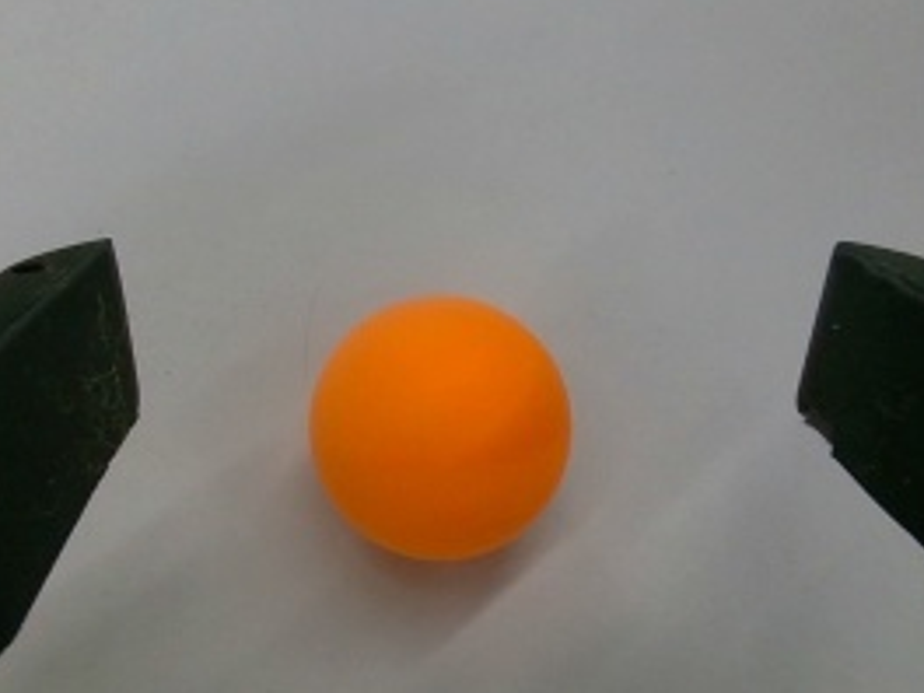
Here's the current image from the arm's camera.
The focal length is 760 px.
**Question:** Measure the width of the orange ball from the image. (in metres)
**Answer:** 0.037

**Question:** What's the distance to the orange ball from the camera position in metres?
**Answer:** 0.102

